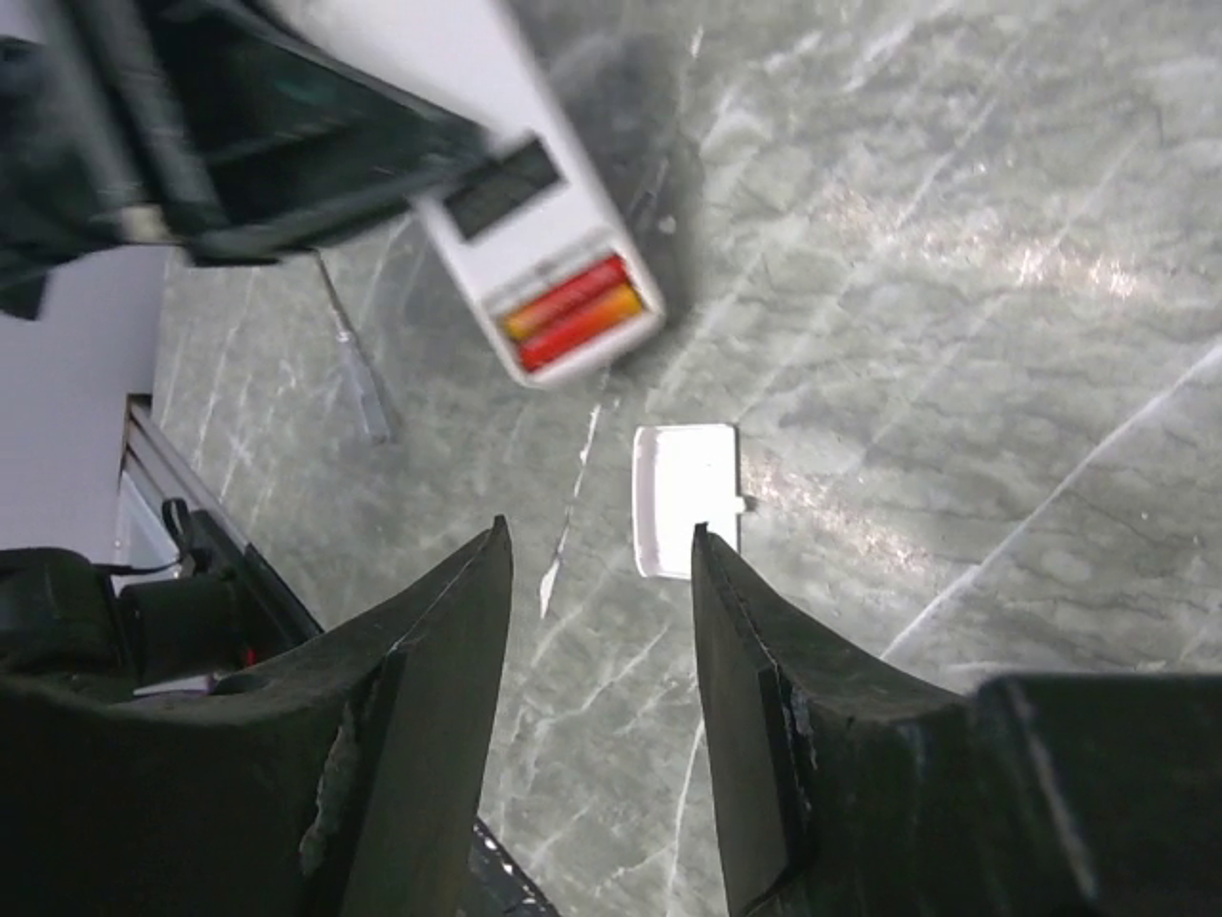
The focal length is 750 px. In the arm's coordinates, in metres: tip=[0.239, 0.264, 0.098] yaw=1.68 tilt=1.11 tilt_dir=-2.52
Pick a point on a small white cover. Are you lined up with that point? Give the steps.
Small white cover: pixel (684, 467)
Where the gripper would land if lowered straight down: (821, 524)
Gap right in the image ≈ -0.047 m
Gap up in the image ≈ 0.016 m
Image right, in the arm's axes = (cos(yaw), sin(yaw)) = (cos(1.68), sin(1.68)) = (-0.109, 0.994)
Image up, in the arm's axes = (-sin(yaw), cos(yaw)) = (-0.994, -0.109)
Move = gap right × image right + gap up × image up = -0.047 × (-0.109, 0.994) + 0.016 × (-0.994, -0.109) = (-0.011, -0.048) m
New position = tip + move = (0.239, 0.264) + (-0.011, -0.048) = (0.228, 0.216) m
Distance to move = √((-0.011)² + (-0.048)²) = 0.049 m
Lined up (within 0.02 m)? 0.049 ≥ 0.02, so no
